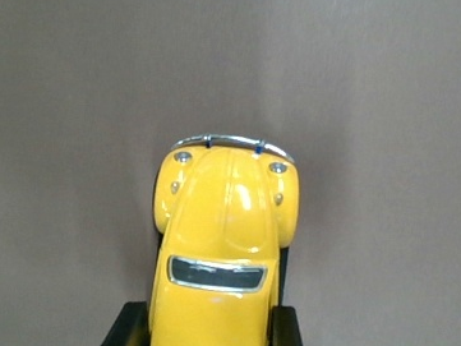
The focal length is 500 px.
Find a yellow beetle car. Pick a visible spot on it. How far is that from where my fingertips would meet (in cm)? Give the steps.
Where the fingertips would meet: pixel (213, 333), depth ≈ 16.4 cm
Yellow beetle car: pixel (217, 286), depth ≈ 14.7 cm
Forward = object depth − fingertip depth = 14.7 − 16.4 = -1.7 cm
Right of the fingertips ≈ 0.2 cm
Down from the fingertips ≈ -2.0 cm
Distance = √(forward² + right² + down²) = √((-1.7)² + 0.2² + (-2.0)²) = 2.6 cm
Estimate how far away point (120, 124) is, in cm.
17.0
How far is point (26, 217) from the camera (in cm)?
17.1
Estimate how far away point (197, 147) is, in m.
0.162
